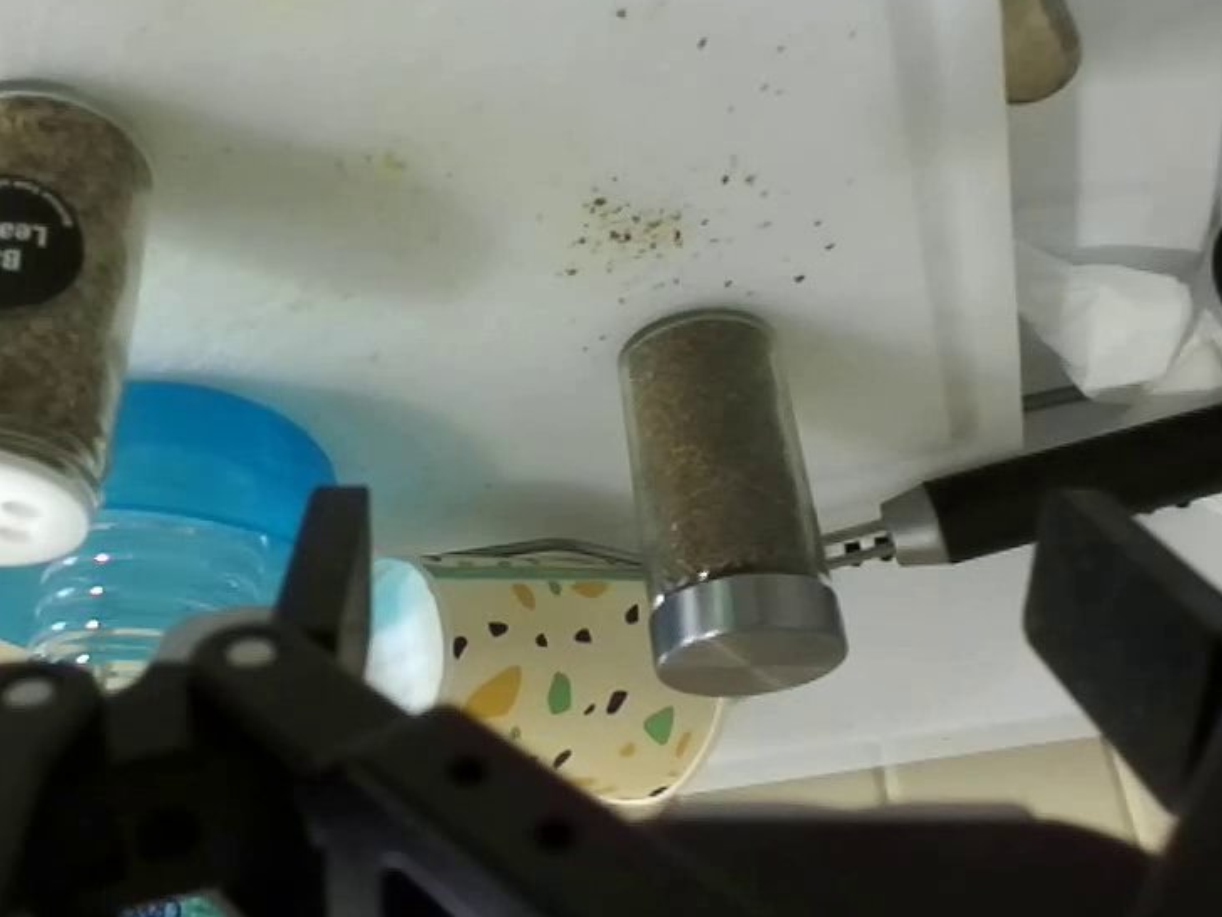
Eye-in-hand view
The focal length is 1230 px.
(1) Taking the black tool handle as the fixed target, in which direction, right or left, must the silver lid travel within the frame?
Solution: right
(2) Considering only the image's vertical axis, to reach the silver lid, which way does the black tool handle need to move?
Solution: down
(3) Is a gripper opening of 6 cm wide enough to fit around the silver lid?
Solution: yep
